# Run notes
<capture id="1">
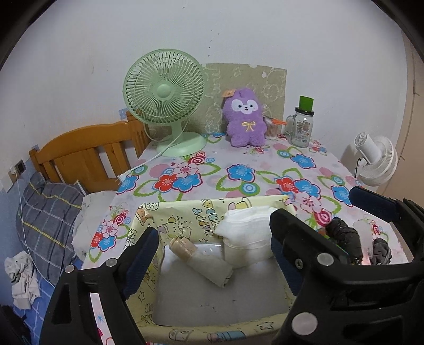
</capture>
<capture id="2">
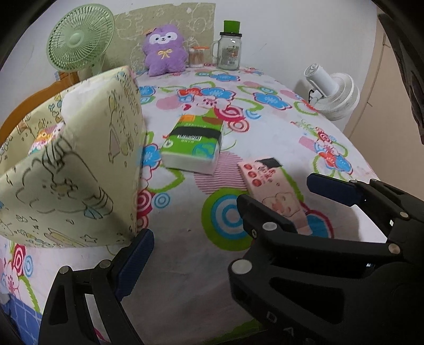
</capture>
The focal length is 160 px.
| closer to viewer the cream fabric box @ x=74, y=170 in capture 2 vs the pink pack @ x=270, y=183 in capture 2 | The cream fabric box. |
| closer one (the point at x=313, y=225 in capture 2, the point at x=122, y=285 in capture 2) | The point at x=122, y=285 in capture 2. |
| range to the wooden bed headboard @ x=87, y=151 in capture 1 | 610 mm. |
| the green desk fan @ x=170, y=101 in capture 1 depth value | 357 mm. |
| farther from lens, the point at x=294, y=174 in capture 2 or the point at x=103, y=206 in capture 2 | The point at x=294, y=174 in capture 2. |
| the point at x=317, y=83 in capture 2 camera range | 499 mm. |
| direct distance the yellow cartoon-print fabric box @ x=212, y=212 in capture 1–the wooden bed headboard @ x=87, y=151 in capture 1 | 761 mm. |
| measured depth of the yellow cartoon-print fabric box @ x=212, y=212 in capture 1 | 204 mm. |
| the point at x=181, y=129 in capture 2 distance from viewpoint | 163 mm. |
